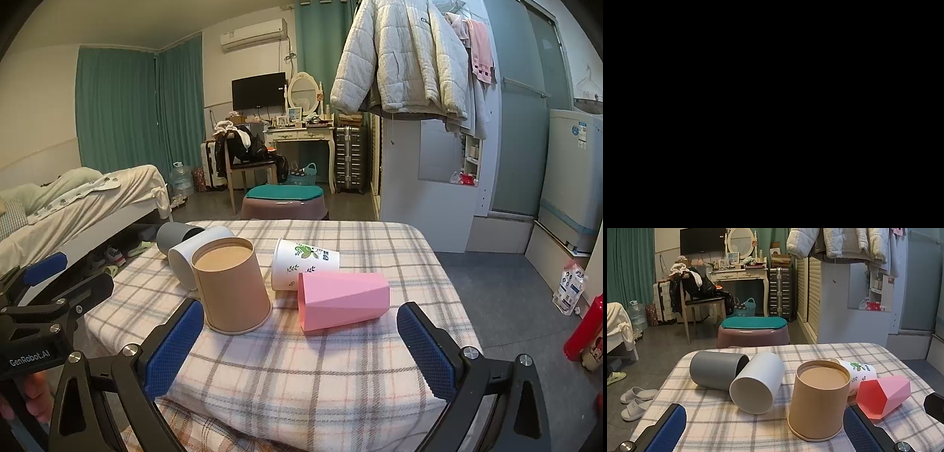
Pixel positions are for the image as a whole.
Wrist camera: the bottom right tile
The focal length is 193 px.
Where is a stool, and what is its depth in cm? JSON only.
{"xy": [754, 333], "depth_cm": 81.4}
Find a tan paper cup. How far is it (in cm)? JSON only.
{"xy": [818, 401], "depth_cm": 21.8}
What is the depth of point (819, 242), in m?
0.956
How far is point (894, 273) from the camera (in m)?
1.057
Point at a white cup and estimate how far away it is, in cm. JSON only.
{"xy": [757, 386], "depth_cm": 27.2}
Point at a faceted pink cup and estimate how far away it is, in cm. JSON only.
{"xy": [885, 394], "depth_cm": 23.1}
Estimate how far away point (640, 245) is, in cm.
246.3
